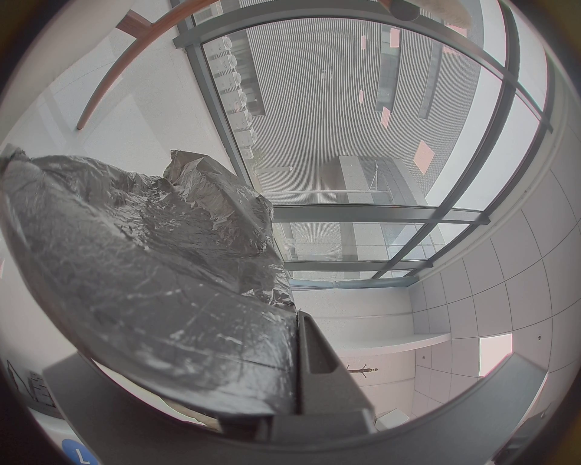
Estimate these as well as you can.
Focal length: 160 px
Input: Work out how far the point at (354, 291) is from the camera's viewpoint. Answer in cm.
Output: 336 cm
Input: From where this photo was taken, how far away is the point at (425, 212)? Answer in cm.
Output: 133 cm
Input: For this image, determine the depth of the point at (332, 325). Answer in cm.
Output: 307 cm
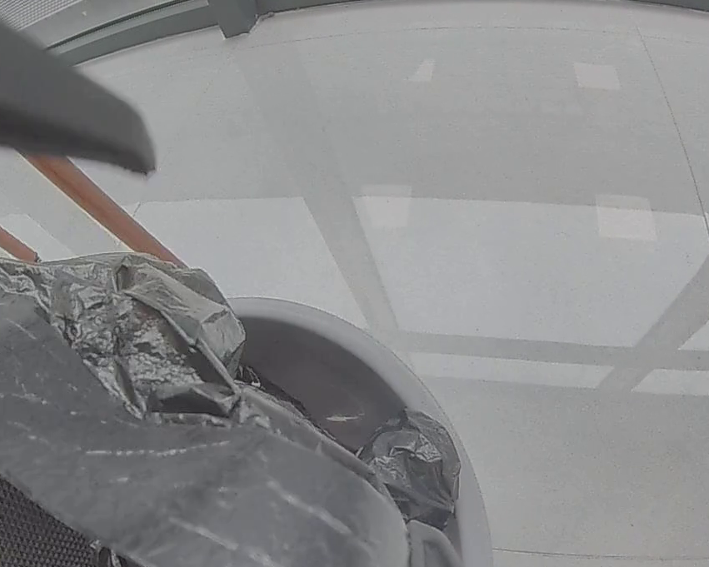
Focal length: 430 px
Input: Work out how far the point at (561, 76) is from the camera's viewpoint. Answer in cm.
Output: 52 cm
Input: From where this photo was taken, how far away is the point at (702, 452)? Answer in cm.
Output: 27 cm
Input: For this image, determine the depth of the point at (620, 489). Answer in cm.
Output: 28 cm
